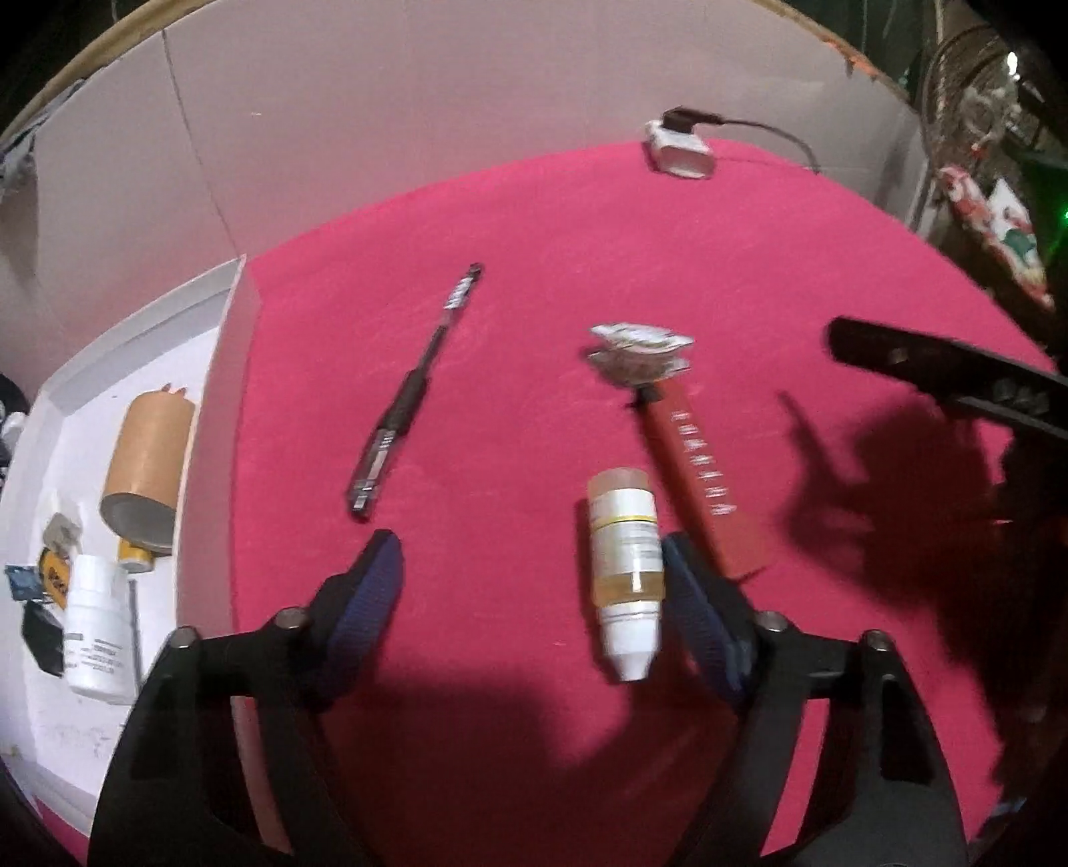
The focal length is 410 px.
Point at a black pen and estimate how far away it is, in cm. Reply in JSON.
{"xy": [414, 393], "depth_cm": 15.9}
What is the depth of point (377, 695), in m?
0.101
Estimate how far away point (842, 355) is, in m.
0.120
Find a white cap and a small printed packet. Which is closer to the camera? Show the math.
White cap: at (632, 637), depth ≈ 9.2 cm
Small printed packet: at (638, 353), depth ≈ 15.3 cm
Depths: 9.2 < 15.3
Closer: white cap
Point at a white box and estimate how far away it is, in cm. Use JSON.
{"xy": [221, 400], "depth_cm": 14.7}
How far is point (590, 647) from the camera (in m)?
0.109
